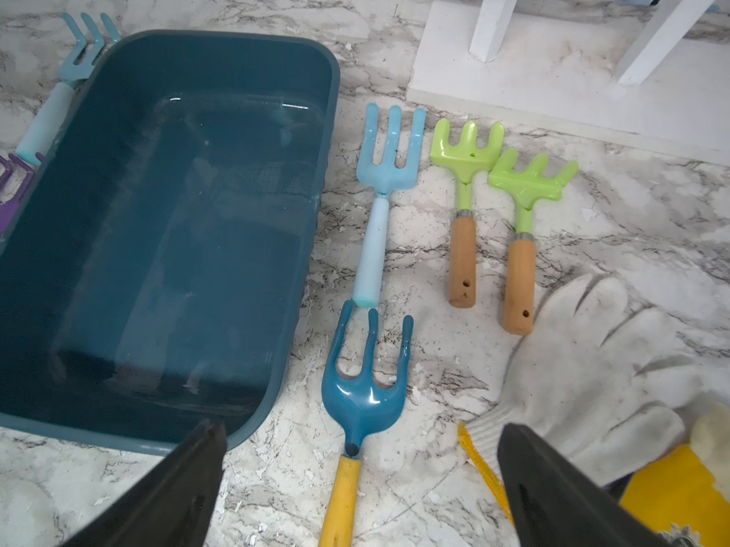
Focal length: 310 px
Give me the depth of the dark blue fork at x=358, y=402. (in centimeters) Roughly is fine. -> Roughly 25 cm.
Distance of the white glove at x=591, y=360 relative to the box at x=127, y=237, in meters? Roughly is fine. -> Roughly 0.44 m.
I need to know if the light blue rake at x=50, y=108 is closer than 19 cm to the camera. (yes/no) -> No.
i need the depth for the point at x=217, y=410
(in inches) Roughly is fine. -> Roughly 10 in.
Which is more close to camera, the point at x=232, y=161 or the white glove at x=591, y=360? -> The white glove at x=591, y=360.
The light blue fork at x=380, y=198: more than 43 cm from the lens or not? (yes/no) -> No.
